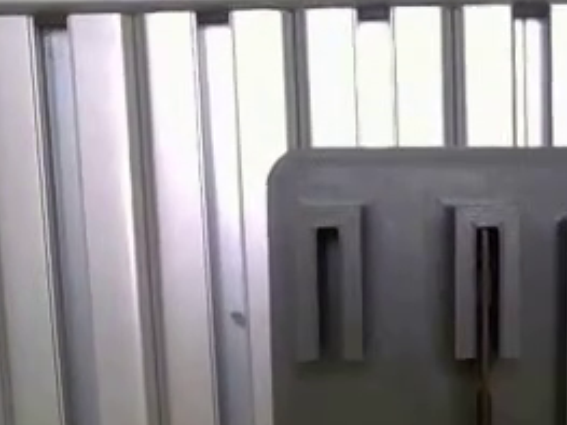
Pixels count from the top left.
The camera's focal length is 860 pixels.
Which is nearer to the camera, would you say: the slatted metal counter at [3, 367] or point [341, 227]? Point [341, 227], it seems.
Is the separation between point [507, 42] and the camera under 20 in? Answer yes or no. yes
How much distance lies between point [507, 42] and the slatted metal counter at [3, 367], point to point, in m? I'd say 0.15 m.
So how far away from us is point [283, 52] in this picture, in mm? Close to 223 mm.
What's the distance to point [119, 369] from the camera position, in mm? Around 226 mm.
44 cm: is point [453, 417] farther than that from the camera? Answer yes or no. no
